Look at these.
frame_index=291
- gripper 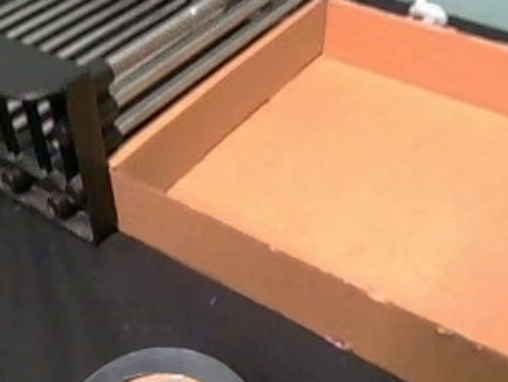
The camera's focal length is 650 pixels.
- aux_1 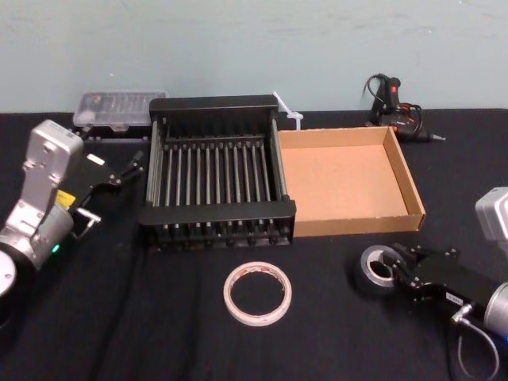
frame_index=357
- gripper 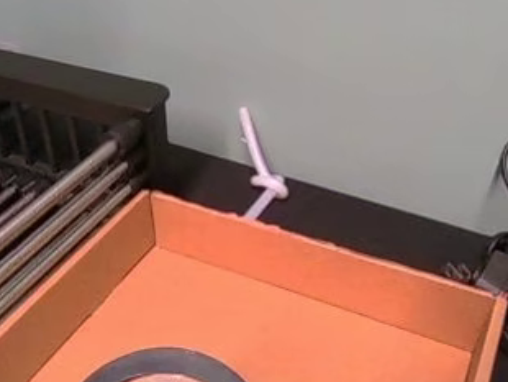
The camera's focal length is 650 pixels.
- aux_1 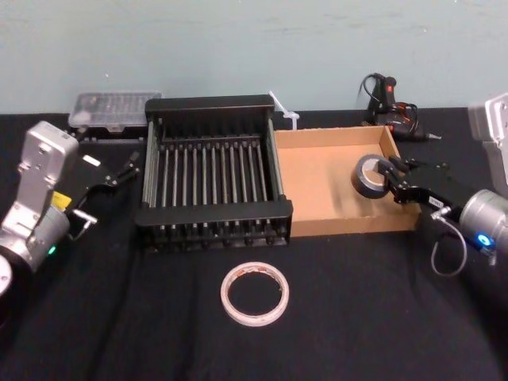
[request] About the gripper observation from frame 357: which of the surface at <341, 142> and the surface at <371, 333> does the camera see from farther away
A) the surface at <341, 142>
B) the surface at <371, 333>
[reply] A
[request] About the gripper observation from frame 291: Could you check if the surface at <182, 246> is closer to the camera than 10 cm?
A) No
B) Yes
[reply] A
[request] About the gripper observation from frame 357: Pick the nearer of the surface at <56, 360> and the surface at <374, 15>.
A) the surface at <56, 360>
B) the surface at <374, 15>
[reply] A
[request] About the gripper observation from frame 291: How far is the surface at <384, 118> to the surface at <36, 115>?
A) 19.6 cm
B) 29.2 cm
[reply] A
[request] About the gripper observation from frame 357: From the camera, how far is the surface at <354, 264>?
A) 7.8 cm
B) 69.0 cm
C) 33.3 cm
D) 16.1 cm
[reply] C
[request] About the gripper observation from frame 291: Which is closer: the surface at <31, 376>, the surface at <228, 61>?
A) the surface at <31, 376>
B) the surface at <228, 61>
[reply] A
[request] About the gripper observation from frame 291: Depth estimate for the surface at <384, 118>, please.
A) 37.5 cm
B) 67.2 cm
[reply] A
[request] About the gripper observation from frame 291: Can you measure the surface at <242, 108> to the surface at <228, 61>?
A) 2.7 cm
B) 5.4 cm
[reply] A
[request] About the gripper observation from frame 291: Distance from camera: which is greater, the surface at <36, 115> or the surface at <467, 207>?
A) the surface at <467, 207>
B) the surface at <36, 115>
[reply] A
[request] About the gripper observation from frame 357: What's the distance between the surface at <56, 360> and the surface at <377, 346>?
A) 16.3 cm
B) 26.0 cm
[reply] A
